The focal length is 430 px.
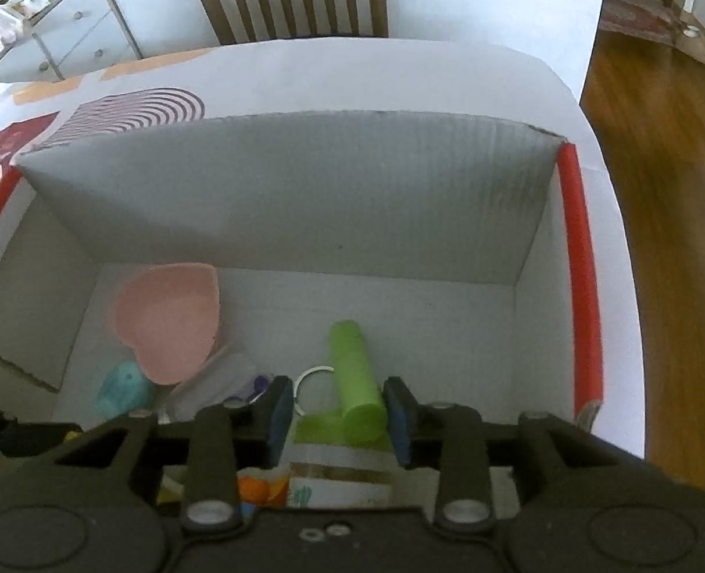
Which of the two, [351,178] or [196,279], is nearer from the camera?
[351,178]

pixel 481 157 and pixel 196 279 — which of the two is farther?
pixel 196 279

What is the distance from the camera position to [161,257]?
251mm

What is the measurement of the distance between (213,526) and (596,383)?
9.1cm

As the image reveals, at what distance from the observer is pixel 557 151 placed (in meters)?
0.136

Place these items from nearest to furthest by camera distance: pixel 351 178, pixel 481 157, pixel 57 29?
pixel 481 157
pixel 351 178
pixel 57 29

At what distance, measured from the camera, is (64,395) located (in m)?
0.224

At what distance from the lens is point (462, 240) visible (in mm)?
196

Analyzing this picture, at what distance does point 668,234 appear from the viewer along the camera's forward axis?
1052 mm

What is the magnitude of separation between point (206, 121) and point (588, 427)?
0.558 feet

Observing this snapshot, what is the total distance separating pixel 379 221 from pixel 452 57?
22.2 centimetres

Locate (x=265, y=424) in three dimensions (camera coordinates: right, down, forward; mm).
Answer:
(-20, 32, 94)

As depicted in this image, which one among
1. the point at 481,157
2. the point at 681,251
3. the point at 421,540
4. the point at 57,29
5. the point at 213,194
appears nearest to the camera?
the point at 421,540

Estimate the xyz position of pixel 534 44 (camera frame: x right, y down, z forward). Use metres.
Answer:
(0.468, -0.615, 0.911)

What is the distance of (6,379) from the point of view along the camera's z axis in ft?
0.602

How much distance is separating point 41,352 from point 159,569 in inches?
9.34

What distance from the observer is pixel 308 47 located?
1.180ft

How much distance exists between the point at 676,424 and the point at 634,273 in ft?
1.399

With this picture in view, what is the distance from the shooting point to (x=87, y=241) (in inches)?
9.57

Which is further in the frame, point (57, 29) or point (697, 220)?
point (697, 220)

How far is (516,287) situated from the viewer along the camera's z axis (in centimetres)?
21.3

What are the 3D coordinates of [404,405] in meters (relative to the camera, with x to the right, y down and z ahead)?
(0.013, 0.030, 0.106)

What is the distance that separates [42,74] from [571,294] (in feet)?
3.636
